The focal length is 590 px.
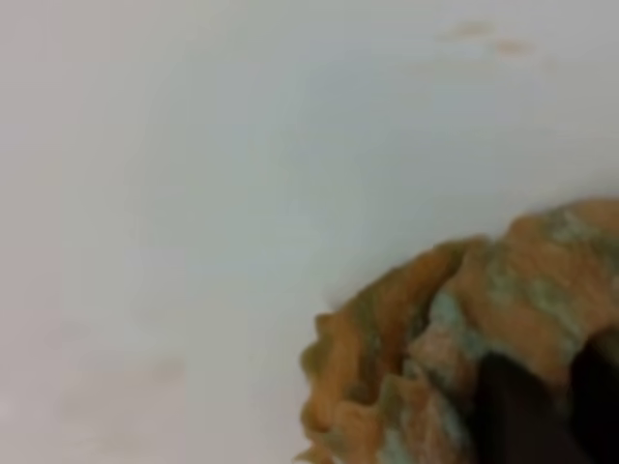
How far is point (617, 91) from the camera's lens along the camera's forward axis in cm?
11.7
